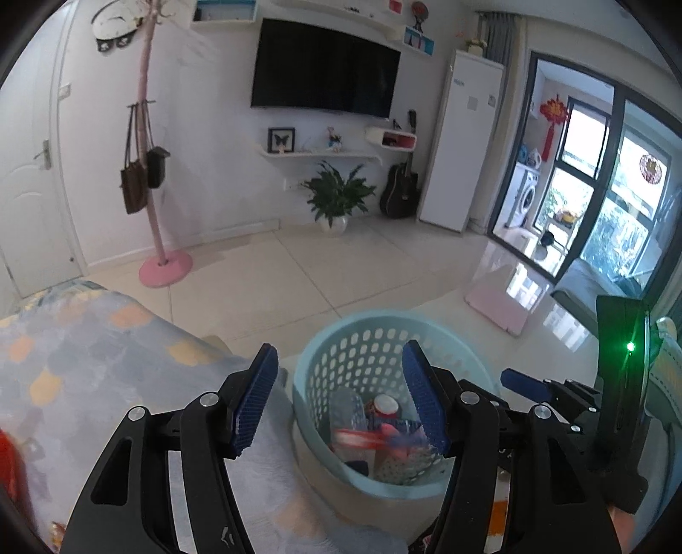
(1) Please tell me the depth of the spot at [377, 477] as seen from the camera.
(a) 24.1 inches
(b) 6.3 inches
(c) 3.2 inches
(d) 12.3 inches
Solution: (d)
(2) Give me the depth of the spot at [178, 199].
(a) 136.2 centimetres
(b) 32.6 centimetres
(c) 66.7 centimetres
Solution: (a)
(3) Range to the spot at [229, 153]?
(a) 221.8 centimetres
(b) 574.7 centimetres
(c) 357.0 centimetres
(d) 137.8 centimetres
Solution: (d)
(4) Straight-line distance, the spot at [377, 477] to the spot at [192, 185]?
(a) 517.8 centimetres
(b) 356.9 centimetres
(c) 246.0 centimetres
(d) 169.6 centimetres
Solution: (d)
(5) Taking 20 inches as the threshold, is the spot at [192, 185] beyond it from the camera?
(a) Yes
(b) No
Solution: (a)
